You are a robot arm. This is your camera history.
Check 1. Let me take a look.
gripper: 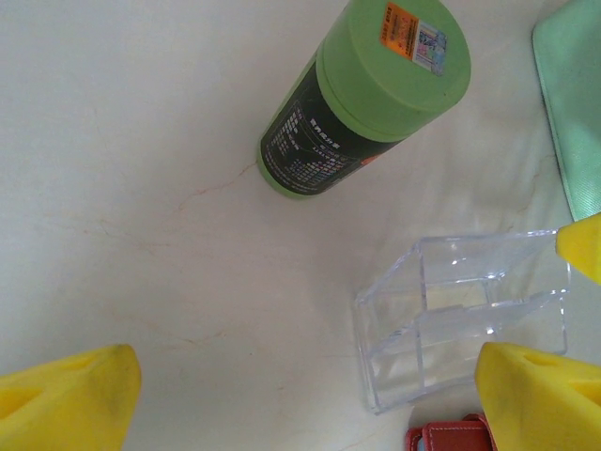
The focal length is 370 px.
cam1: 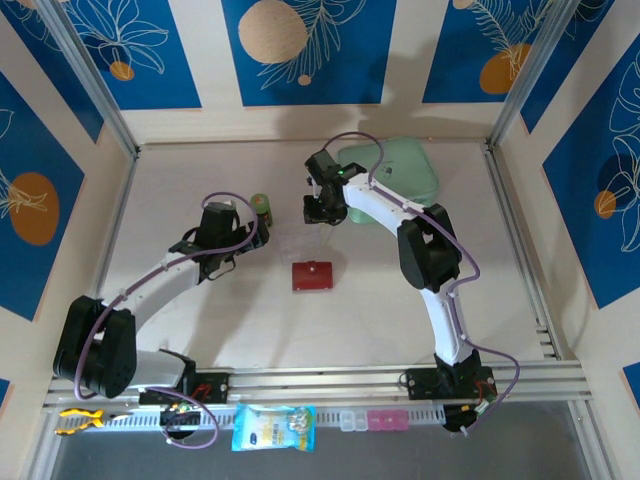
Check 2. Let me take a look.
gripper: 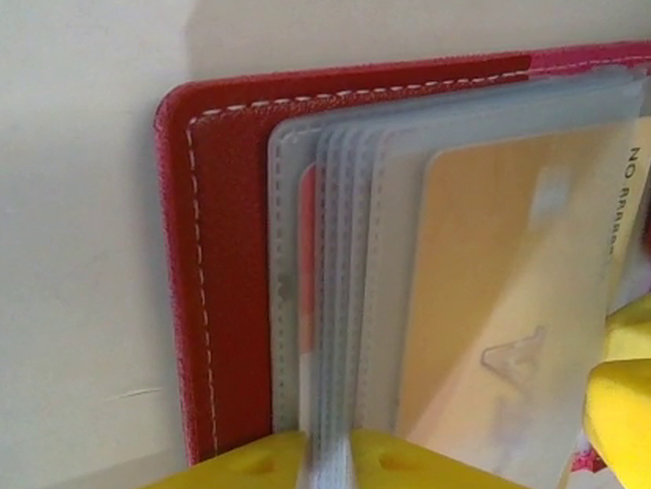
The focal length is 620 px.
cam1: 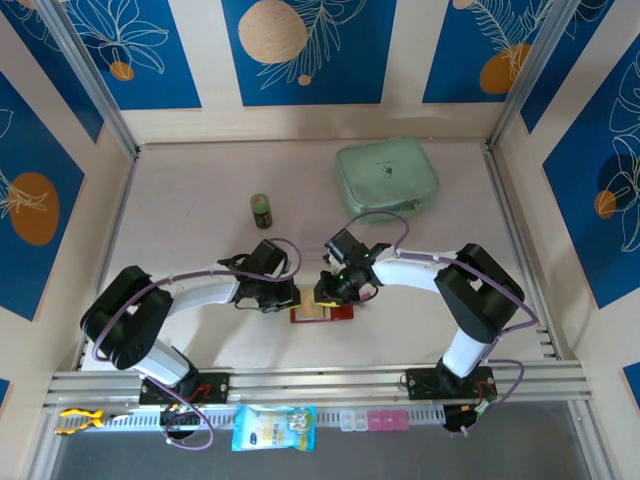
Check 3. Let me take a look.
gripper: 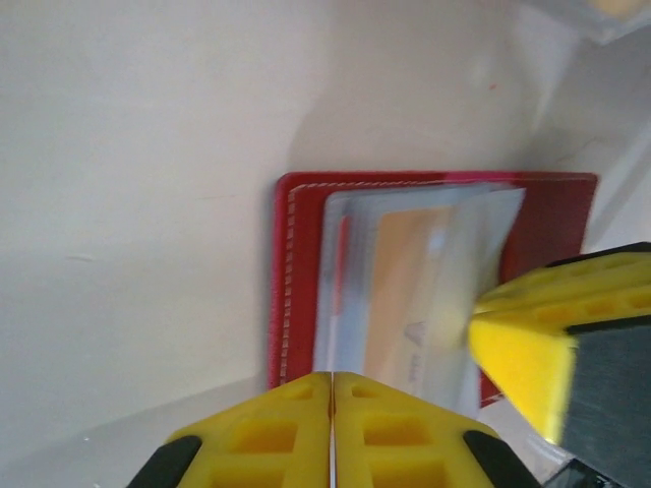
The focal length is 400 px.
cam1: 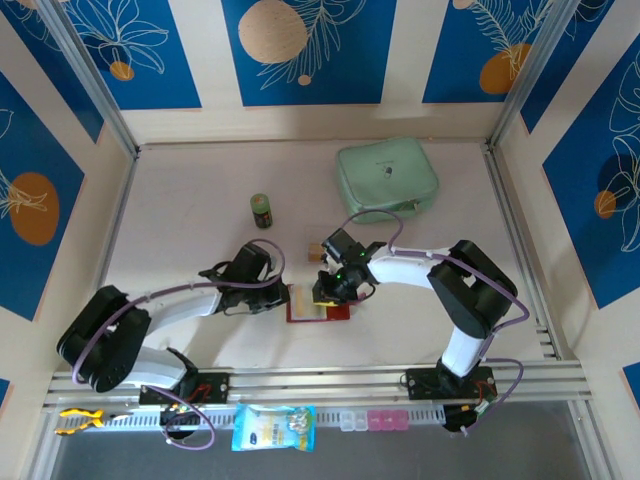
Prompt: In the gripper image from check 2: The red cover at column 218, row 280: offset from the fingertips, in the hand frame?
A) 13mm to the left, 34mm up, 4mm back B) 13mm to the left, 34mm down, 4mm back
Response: A) 13mm to the left, 34mm up, 4mm back

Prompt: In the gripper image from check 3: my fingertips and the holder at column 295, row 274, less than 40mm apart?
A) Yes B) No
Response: A) Yes

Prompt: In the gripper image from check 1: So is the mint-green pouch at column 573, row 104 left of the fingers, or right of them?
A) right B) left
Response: A) right

